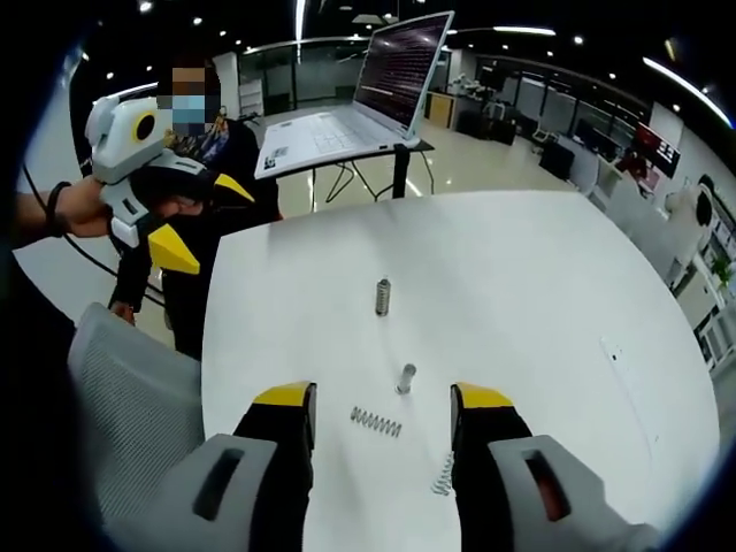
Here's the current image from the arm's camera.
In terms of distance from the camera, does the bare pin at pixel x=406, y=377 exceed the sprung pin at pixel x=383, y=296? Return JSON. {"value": false}
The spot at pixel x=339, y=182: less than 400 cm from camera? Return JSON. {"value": true}
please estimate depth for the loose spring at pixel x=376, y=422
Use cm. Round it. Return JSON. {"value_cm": 22}
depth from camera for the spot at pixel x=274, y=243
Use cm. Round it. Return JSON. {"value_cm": 40}
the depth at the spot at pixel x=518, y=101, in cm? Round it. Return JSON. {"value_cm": 333}
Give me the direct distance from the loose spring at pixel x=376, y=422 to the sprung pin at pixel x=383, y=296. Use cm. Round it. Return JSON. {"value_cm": 14}
